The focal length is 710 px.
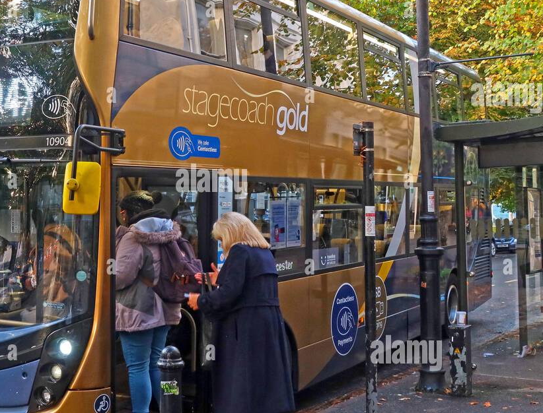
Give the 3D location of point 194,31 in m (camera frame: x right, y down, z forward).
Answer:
(-0.67, -1.53, 6.17)

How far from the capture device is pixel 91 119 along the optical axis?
4.90 m

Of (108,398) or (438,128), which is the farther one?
(438,128)

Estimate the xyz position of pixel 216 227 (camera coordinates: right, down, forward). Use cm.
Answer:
(-38, 14, 484)

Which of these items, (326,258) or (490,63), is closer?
(326,258)

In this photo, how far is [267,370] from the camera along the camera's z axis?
465 cm

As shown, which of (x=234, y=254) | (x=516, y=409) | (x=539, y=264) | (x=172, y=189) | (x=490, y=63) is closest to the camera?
(x=234, y=254)

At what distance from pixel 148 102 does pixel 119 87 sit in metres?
0.35

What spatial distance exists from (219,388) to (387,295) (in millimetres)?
5337

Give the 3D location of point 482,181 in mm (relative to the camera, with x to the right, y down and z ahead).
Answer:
(4064, -490, 14135)

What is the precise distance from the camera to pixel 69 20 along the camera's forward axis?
504 cm

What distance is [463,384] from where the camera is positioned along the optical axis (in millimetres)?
8164

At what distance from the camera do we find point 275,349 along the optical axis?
468 cm

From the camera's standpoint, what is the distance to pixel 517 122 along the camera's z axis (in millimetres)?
7876

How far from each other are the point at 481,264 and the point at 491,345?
2599 mm

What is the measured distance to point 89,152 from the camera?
482 centimetres

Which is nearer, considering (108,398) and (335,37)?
(108,398)

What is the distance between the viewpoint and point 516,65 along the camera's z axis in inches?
654

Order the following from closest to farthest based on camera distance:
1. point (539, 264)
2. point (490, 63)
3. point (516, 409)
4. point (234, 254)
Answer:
1. point (234, 254)
2. point (516, 409)
3. point (539, 264)
4. point (490, 63)

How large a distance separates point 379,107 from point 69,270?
5.95 m

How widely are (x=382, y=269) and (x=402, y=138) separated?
2.06m

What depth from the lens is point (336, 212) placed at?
27.5 ft

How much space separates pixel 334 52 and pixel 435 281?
2980 millimetres
